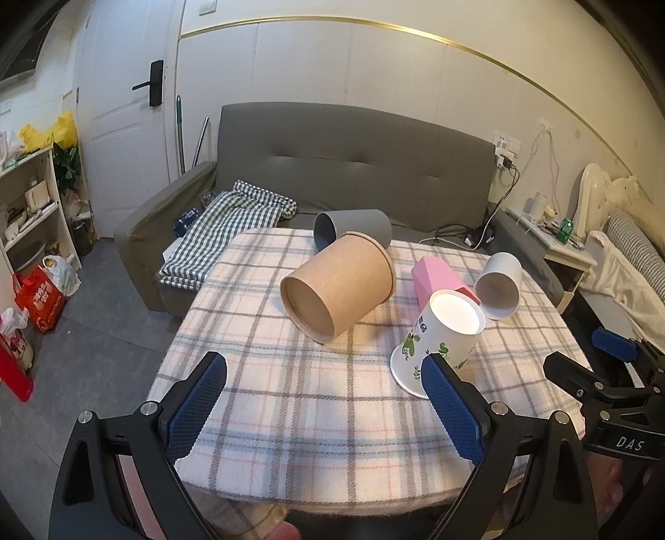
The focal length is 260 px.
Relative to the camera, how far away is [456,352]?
17.3 cm

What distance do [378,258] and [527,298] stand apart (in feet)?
1.076

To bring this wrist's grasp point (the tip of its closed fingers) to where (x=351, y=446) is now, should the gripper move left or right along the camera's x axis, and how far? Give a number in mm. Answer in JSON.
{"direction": "right", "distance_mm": 22}

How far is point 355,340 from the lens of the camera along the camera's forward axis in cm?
25.5

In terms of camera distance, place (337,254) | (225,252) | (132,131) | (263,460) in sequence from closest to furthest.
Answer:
1. (263,460)
2. (337,254)
3. (225,252)
4. (132,131)

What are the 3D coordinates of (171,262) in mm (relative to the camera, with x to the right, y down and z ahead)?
(-419, -60, 619)

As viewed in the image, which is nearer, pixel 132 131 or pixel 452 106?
pixel 452 106

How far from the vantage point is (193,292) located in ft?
2.085

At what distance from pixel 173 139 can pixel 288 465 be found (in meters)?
1.346

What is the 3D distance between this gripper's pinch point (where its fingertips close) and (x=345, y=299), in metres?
0.088

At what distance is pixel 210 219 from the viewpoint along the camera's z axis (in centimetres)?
73.9

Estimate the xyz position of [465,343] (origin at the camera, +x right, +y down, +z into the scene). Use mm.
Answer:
(108, 45, 168)

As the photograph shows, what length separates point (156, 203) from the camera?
0.661 metres

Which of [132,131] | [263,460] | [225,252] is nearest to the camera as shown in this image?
[263,460]

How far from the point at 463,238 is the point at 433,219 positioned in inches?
5.99

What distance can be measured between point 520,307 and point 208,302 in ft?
1.499

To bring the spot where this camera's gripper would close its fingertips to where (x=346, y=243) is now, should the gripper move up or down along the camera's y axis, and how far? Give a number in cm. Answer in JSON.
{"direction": "up", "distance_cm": 7.4}

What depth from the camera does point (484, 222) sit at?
0.920 metres

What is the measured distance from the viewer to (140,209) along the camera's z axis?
24.90 inches

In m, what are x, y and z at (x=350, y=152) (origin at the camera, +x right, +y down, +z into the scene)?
(0.102, -0.492, 0.862)

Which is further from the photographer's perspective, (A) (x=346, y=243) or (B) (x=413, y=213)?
(B) (x=413, y=213)

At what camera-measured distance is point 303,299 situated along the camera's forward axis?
24.3cm

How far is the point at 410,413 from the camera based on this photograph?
19.2 cm

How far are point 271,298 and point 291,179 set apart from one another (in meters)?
0.761

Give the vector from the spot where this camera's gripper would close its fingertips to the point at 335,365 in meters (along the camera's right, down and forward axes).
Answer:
(0.011, 0.041, 0.099)

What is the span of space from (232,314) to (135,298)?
1.029 meters

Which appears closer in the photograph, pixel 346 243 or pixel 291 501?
pixel 291 501
